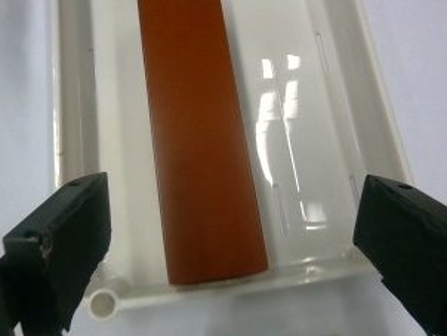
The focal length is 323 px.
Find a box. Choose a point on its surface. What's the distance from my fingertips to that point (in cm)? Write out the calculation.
Where the fingertips would meet: pixel (226, 196), depth ~ 11.2 cm
Box: pixel (199, 139), depth ~ 16.7 cm
Forward = object depth - fingertip depth = 16.7 - 11.2 = 5.5 cm
Right of the fingertips ~ -1.0 cm
Down from the fingertips ~ -2.6 cm
Distance = sqrt(forward**2 + right**2 + down**2) = sqrt(5.5**2 + (-1.0)**2 + (-2.6)**2) = 6.2 cm
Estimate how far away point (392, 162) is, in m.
0.197
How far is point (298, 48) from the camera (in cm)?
24.5
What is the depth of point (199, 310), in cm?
20.3
